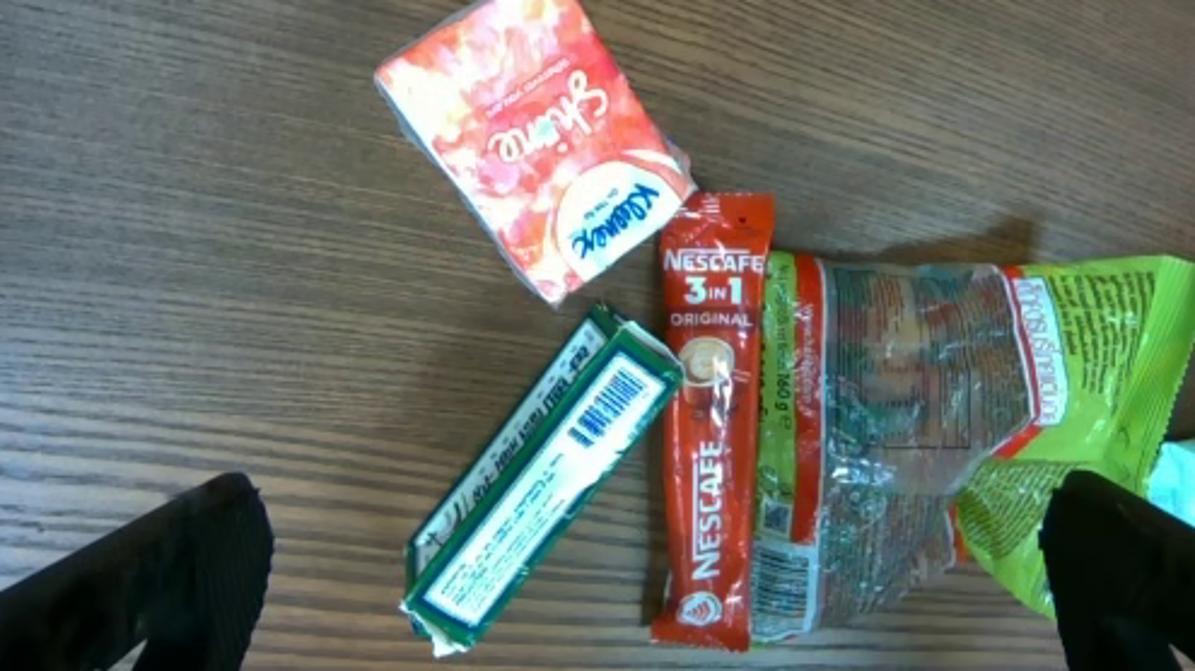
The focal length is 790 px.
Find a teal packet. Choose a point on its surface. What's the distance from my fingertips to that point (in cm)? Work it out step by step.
Where the fingertips would meet: pixel (655, 515), depth ≈ 9.5 cm
Teal packet: pixel (602, 392), depth ≈ 21.0 cm
Forward = object depth - fingertip depth = 21.0 - 9.5 = 11.5 cm
Right of the fingertips ≈ -1.5 cm
Down from the fingertips ≈ 0.7 cm
Distance = √(forward² + right² + down²) = √(11.5² + (-1.5)² + 0.7²) = 11.6 cm
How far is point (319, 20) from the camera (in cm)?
19.9
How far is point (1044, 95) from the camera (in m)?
0.279
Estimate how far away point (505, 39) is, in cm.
18.7
